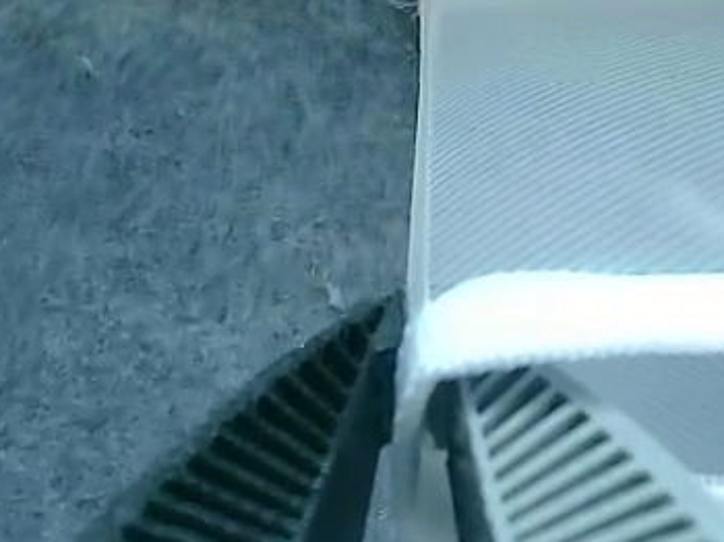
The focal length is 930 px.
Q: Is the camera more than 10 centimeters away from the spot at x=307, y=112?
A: yep
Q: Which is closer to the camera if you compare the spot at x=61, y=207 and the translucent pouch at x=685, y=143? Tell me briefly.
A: The translucent pouch at x=685, y=143, it seems.
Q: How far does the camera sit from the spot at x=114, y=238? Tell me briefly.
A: Depth: 29.9 centimeters.
